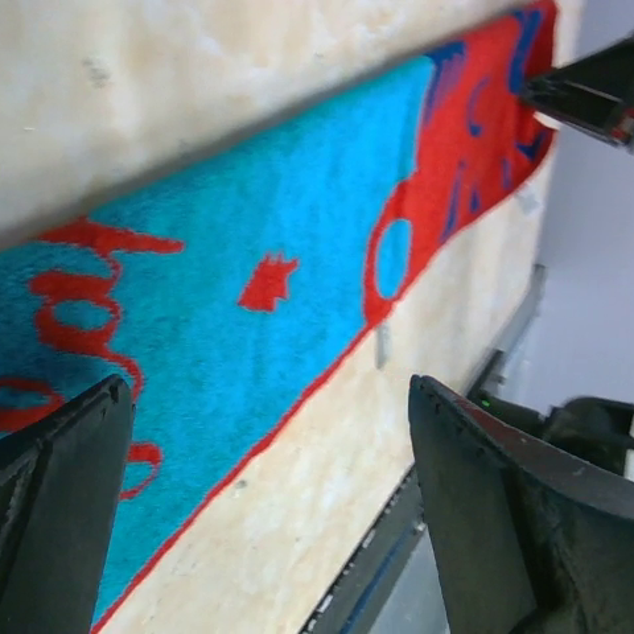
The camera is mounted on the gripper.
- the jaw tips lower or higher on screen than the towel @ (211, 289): lower
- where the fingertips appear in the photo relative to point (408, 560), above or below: above
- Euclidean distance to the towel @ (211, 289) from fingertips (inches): 1.9
